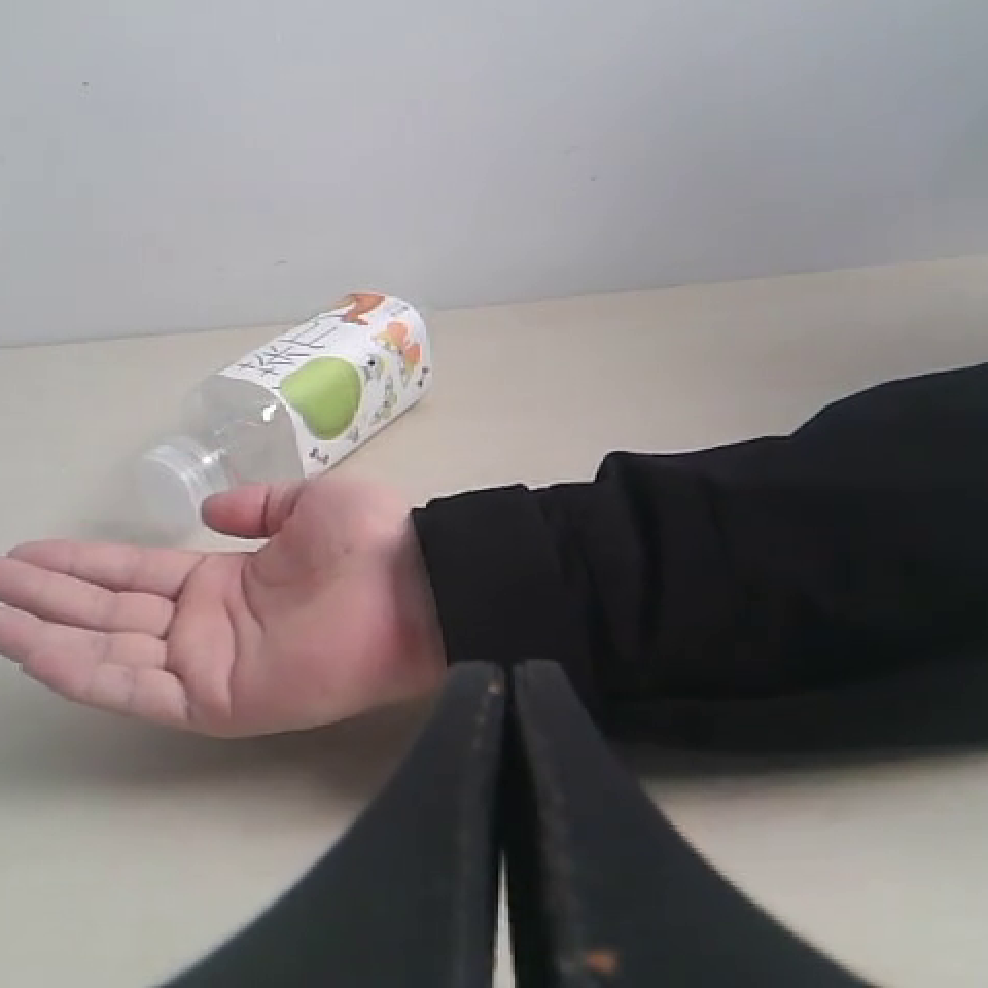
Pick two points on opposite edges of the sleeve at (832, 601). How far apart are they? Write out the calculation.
Physical size ≈ 9.5 cm
Edges: (792, 435), (868, 745)
Size in pixels = sqrt((868 - 792)^2 + (745 - 435)^2) = 319 px
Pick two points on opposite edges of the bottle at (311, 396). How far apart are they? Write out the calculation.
Physical size ≈ 17.0 cm
Edges: (140, 498), (425, 329)
Size in pixels = sqrt((425 - 140)^2 + (498 - 329)^2) = 331 px
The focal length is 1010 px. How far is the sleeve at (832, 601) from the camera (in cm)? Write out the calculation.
Depth = focal length * physical size / size in pixels = 1010 * 9.5 / 319 = 30.1 cm
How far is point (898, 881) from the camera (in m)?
0.298
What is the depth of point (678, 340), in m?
0.605
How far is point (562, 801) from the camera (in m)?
0.085
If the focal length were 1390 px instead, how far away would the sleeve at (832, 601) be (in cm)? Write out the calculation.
Depth = focal length * physical size / size in pixels = 1390 * 9.5 / 319 = 41.4 cm
